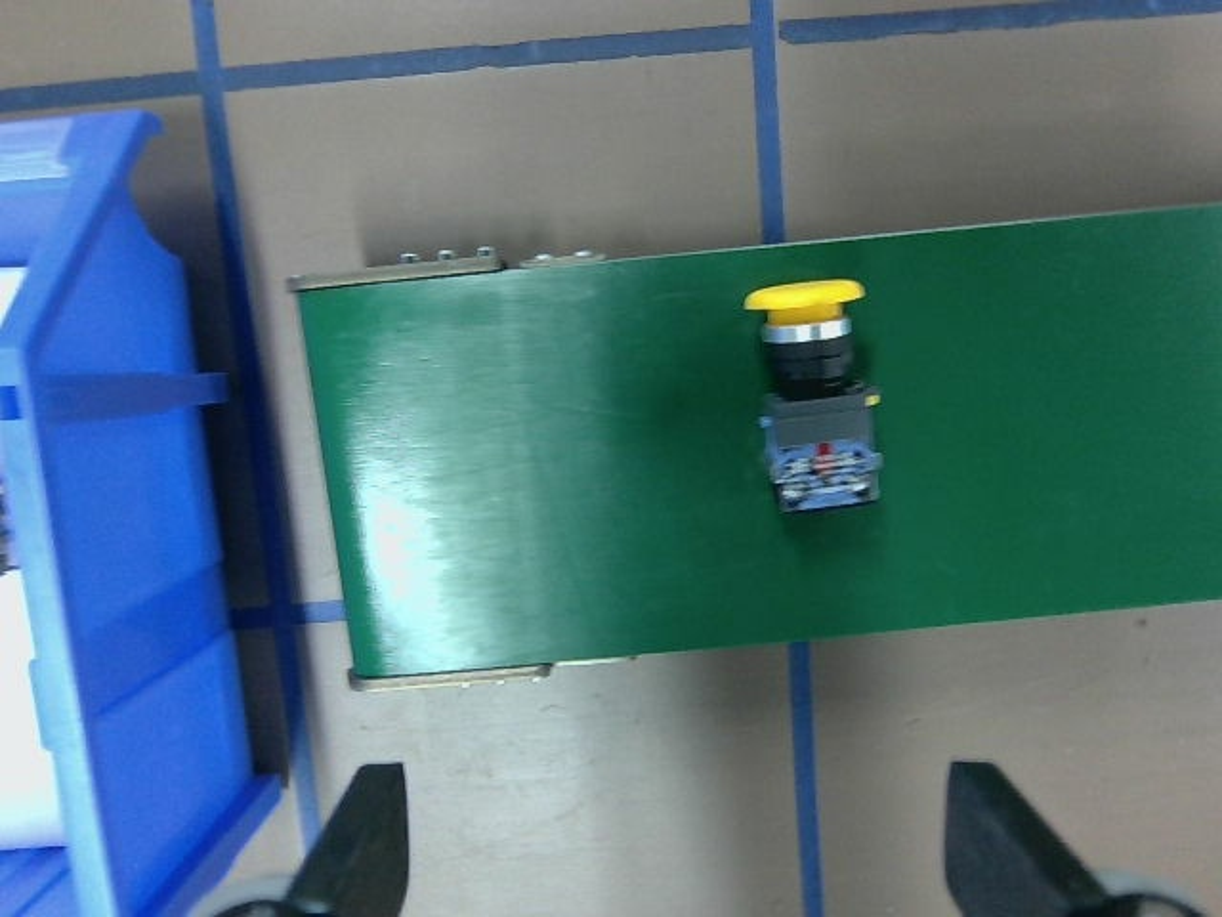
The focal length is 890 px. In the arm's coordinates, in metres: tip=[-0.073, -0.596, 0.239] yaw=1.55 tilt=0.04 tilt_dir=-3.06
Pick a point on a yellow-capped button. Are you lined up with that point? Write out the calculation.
Yellow-capped button: at (812, 300)
Going straight down, the gripper lands at: (654, 574)
Offset right in the picture ~ 0.058 m
Offset up in the picture ~ 0.101 m
Picture right, in the arm's axes = (cos(yaw), sin(yaw)) = (cos(1.55), sin(1.55)) = (0.021, 1.000)
Picture up, in the arm's axes = (-sin(yaw), cos(yaw)) = (-1.000, 0.021)
Move = offset right * picture right + offset up * picture up = 0.058 * (0.021, 1.000) + 0.101 * (-1.000, 0.021) = (-0.100, 0.060) m
New position = tip + move = (-0.073, -0.596) + (-0.100, 0.060) = (-0.173, -0.536) m
Distance to move = sqrt((-0.100)**2 + 0.060**2) = 0.117 m
Lined up (within 0.02 m)? 0.117 >= 0.02, so no
